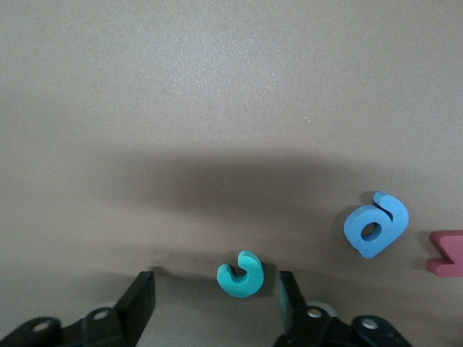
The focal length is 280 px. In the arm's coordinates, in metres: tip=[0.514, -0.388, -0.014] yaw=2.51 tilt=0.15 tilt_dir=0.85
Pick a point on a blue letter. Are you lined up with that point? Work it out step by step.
Blue letter: pixel (376, 224)
Spot straight below the gripper: (216, 282)
Error right in the image: about 0.088 m
Error up in the image: about 0.037 m
Image right, in the arm's axes = (cos(yaw), sin(yaw)) = (cos(2.51), sin(2.51)) = (-0.807, 0.590)
Image up, in the arm's axes = (-sin(yaw), cos(yaw)) = (-0.590, -0.807)
Move = error right * image right + error up * image up = 0.088 * (-0.807, 0.590) + 0.037 * (-0.590, -0.807) = (-0.093, 0.022) m
New position = tip + move = (0.514, -0.388) + (-0.093, 0.022) = (0.421, -0.366) m
Length of the move = sqrt((-0.093)^2 + 0.022^2) = 0.096 m
Lined up (within 0.02 m)? 0.096 >= 0.02, so no
